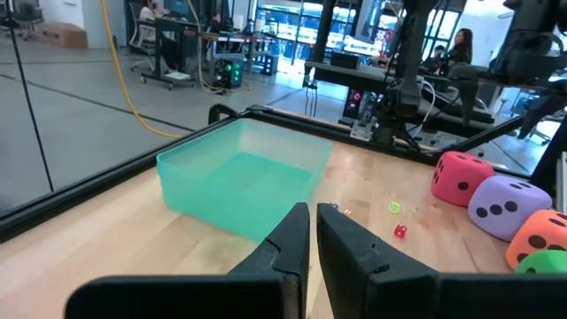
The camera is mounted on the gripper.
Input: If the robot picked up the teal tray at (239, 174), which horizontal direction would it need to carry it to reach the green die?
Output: Right
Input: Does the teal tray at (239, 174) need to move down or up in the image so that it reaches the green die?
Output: Down
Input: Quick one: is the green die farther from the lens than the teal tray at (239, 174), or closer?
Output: Closer
